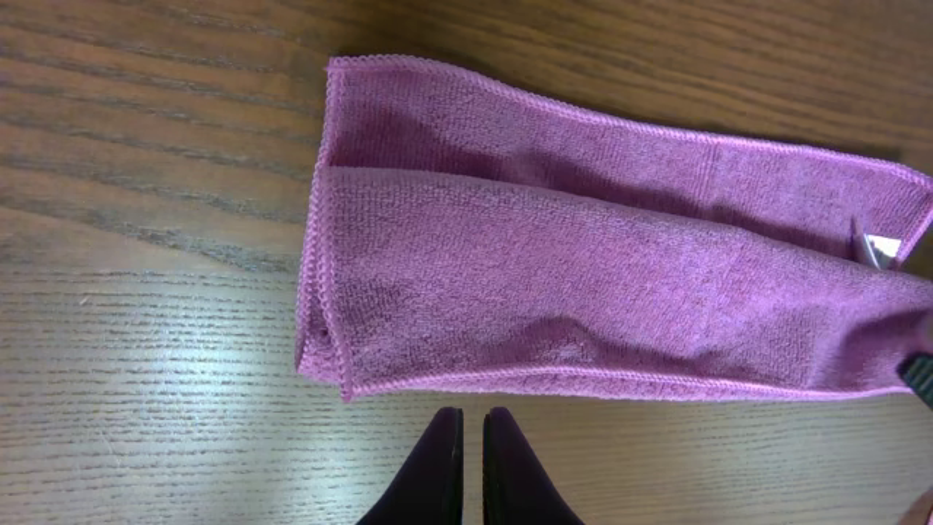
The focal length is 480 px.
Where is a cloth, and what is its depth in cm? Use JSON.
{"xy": [564, 250], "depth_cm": 18.3}
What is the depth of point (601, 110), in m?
0.194
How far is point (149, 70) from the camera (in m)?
0.149
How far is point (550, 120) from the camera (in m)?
0.185
